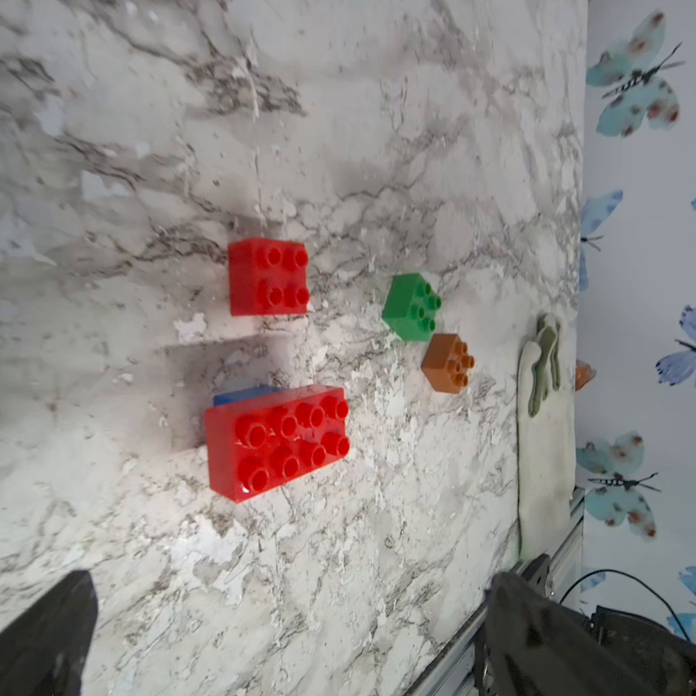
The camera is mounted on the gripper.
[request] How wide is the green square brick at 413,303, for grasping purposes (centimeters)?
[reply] Roughly 3.5 centimeters
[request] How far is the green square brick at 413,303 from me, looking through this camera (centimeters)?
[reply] Roughly 26.4 centimeters
